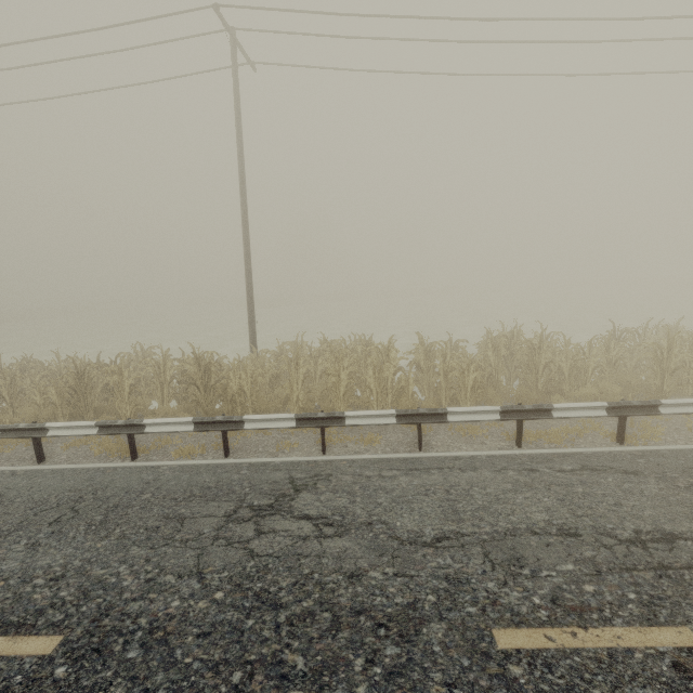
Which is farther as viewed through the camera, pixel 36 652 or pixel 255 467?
pixel 255 467

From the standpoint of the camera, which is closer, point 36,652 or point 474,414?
point 36,652

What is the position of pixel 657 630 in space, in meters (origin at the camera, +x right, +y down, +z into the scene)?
(2.82, 2.58, 3.14)

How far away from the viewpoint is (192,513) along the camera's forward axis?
16.9 feet

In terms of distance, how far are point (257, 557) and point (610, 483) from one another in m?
5.37

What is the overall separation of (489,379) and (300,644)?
847 centimetres

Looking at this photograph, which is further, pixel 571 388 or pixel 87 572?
pixel 571 388

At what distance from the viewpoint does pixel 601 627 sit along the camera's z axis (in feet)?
10.5

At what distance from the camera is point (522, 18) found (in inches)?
408

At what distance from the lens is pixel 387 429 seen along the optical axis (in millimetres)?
8320

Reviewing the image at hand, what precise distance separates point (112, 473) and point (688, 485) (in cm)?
971

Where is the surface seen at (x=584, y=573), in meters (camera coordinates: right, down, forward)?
(2.60, 2.48, 3.79)

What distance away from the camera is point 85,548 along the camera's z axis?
4.53 m

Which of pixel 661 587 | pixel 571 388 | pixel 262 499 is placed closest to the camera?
pixel 661 587

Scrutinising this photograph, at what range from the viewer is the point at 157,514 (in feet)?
17.0

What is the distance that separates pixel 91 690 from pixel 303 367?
735cm

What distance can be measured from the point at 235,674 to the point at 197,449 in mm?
5090

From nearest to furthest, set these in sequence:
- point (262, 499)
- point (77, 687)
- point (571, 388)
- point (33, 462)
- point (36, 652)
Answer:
point (77, 687)
point (36, 652)
point (262, 499)
point (33, 462)
point (571, 388)

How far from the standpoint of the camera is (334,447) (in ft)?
24.6

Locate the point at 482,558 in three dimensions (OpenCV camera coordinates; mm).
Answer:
(1592, 2480, 4059)

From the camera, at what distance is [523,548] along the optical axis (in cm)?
417
